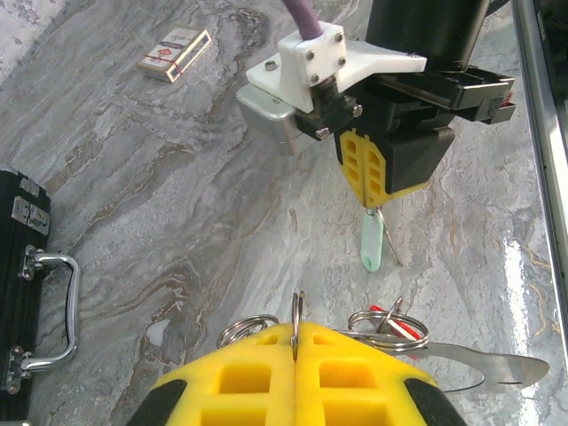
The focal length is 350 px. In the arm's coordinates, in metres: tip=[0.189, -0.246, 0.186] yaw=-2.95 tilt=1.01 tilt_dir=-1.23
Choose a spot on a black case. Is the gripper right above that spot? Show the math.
Black case: at (24, 201)
Spot straight below the gripper: (352, 392)
Offset right in the picture ≈ -0.297 m
Offset up in the picture ≈ 0.166 m
Picture right, in the arm's axes = (cos(yaw), sin(yaw)) = (cos(-2.95), sin(-2.95)) = (-0.982, -0.190)
Picture up, in the arm's axes = (-sin(yaw), cos(yaw)) = (0.190, -0.982)
Move = offset right × picture right + offset up × picture up = -0.297 × (-0.982, -0.190) + 0.166 × (0.190, -0.982) = (0.323, -0.107) m
New position = tip + move = (0.189, -0.246) + (0.323, -0.107) = (0.512, -0.353) m
Length of the move = √(0.323² + (-0.107)²) = 0.340 m
Lined up (within 0.02 m)? 0.340 ≥ 0.02, so no
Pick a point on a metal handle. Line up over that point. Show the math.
Metal handle: at (30, 364)
Spot straight below the gripper: (352, 392)
Offset right in the picture ≈ -0.242 m
Offset up in the picture ≈ 0.020 m
Picture right, in the arm's axes = (cos(yaw), sin(yaw)) = (cos(-2.95), sin(-2.95)) = (-0.982, -0.190)
Picture up, in the arm's axes = (-sin(yaw), cos(yaw)) = (0.190, -0.982)
Move = offset right × picture right + offset up × picture up = -0.242 × (-0.982, -0.190) + 0.020 × (0.190, -0.982) = (0.241, 0.026) m
New position = tip + move = (0.189, -0.246) + (0.241, 0.026) = (0.430, -0.220) m
Length of the move = √(0.241² + 0.026²) = 0.242 m
Lined up before moving (within 0.02 m)? 0.242 ≥ 0.02, so no
